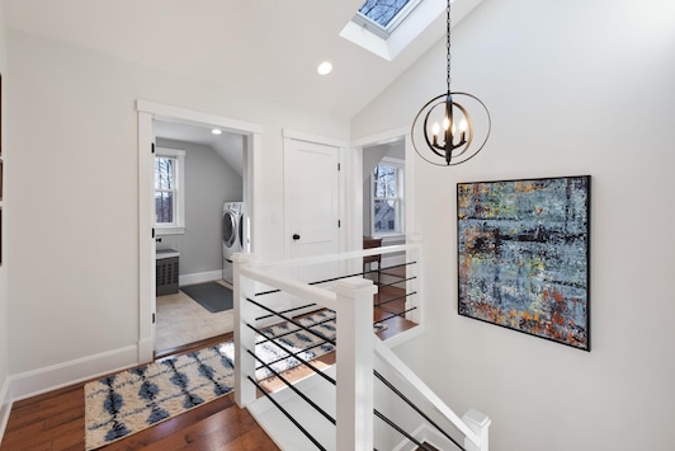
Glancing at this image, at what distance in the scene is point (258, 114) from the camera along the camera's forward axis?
3068 millimetres

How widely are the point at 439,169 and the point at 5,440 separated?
11.7 ft

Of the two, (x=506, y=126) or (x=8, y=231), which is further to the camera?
(x=506, y=126)

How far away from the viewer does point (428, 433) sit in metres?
3.30

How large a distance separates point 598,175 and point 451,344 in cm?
187

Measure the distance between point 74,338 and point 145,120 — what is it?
1693mm

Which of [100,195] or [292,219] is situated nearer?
[100,195]

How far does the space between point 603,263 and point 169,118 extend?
3.49m

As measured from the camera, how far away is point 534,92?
256 cm

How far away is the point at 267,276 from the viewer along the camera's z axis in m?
1.66

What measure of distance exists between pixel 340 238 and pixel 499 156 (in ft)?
6.47

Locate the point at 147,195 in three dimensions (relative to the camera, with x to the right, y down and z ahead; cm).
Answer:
(-153, -25, 239)

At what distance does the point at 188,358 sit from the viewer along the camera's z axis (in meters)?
2.49

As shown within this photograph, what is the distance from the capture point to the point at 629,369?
7.43ft

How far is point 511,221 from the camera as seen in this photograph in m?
2.65

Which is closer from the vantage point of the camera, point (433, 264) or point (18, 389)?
point (18, 389)

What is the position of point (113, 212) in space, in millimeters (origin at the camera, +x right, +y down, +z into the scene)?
(-1707, -101, 2254)

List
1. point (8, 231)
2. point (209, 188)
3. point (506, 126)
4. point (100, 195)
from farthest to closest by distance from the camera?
point (209, 188) → point (506, 126) → point (100, 195) → point (8, 231)

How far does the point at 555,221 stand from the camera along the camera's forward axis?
8.04ft

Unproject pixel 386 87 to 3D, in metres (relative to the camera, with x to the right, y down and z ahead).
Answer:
(0.54, -1.58, 3.48)

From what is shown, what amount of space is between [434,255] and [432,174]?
82 centimetres

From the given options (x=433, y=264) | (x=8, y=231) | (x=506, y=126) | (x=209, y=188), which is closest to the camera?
(x=8, y=231)

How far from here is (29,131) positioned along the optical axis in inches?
75.1
